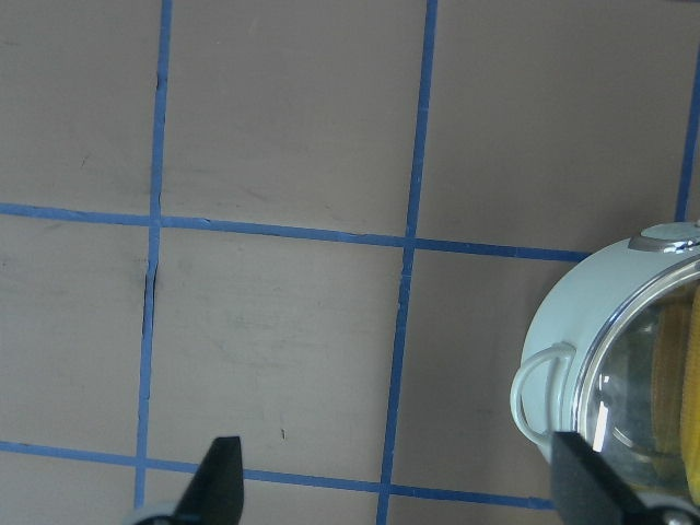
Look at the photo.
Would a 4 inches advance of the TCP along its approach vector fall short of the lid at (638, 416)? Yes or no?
yes
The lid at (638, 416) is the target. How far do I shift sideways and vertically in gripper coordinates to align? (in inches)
right: 9.1; down: 4.0
